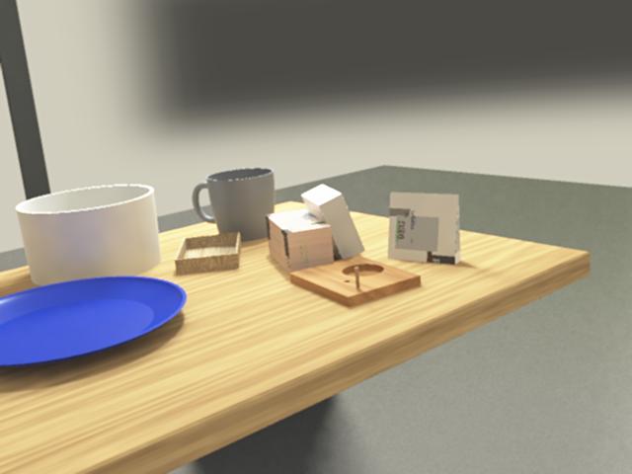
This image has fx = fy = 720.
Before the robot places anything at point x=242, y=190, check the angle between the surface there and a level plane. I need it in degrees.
88
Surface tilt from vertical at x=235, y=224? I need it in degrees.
9
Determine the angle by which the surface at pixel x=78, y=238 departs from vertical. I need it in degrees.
1
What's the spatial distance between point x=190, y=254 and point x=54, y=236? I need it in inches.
7.2
